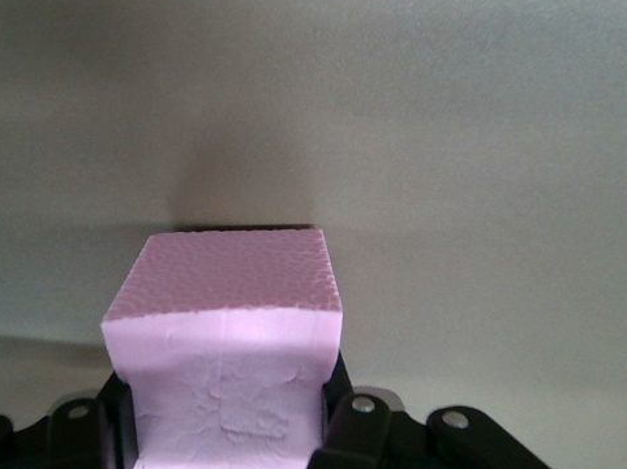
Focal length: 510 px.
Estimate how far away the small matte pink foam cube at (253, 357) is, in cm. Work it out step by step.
Actual span ≈ 5.6 cm
Edges: (111, 359), (335, 357)
Apparent span = √((335 - 111)² + (359 - 357)²) = 224 px
Distance from the camera = focal length × actual span / apparent span = 510 × 5.6 / 224 = 12.8 cm
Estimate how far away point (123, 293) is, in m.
0.14
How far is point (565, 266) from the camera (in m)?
0.19
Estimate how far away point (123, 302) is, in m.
0.13
